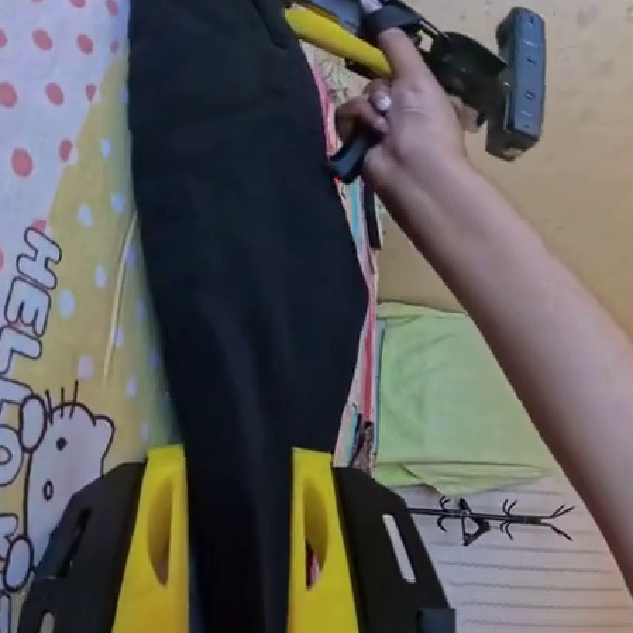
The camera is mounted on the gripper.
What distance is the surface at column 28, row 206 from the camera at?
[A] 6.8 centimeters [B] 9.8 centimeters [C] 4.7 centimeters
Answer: B
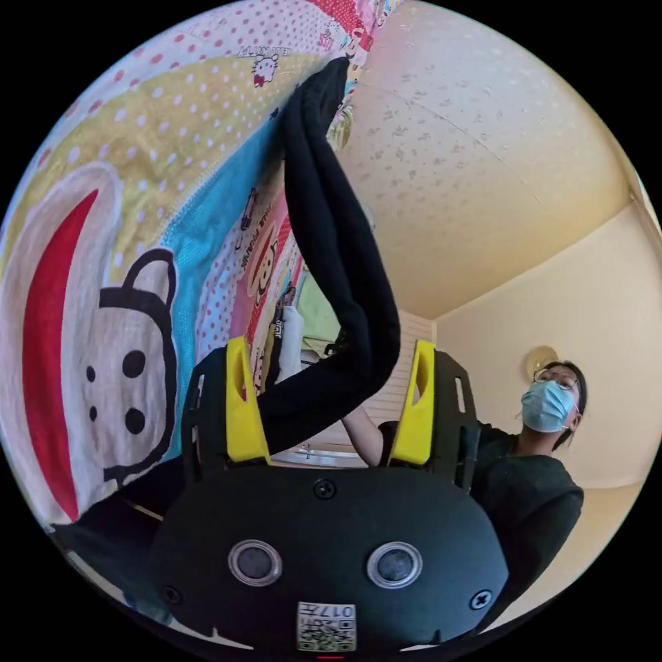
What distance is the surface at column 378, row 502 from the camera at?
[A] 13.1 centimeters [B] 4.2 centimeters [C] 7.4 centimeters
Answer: B
